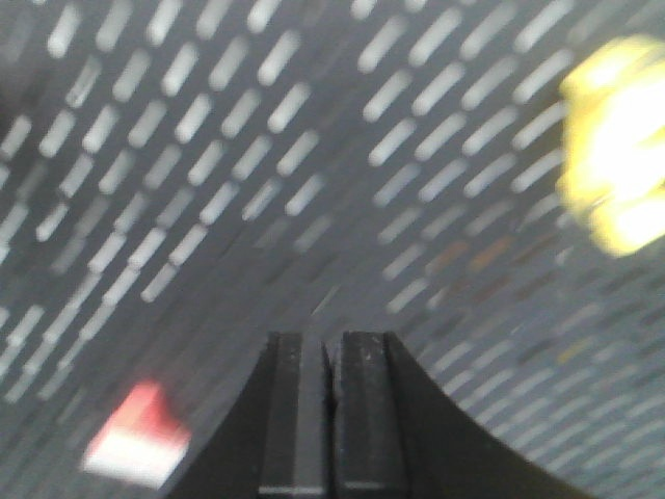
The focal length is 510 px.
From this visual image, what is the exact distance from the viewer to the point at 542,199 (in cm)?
17.8

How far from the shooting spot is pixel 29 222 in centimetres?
19.3

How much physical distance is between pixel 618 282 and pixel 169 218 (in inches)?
6.59

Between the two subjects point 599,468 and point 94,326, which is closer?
point 94,326

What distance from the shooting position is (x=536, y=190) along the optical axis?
0.579 feet

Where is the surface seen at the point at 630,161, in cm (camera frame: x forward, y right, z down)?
(16.1, 9.2, -2.2)

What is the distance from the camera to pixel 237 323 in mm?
209

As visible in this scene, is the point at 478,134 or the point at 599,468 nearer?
the point at 478,134

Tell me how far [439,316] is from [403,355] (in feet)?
0.366

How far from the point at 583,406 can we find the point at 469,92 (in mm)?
149

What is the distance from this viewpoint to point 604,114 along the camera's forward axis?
158mm

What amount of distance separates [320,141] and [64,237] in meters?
0.104

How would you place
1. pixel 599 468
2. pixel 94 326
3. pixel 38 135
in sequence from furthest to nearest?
pixel 599 468, pixel 94 326, pixel 38 135

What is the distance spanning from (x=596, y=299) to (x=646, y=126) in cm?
7.0

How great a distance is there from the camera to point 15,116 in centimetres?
17.3

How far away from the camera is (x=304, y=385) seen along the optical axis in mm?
87

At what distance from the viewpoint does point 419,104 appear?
0.164 meters

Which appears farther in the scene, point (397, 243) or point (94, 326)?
point (94, 326)

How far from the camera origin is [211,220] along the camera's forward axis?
18.7 cm

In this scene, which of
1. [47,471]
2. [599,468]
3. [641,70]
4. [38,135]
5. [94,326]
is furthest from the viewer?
[47,471]

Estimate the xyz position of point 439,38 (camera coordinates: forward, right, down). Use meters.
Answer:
(0.156, 0.032, -0.058)

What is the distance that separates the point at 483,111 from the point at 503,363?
10.7cm

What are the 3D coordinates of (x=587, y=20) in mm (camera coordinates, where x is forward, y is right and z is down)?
(153, 75, -63)
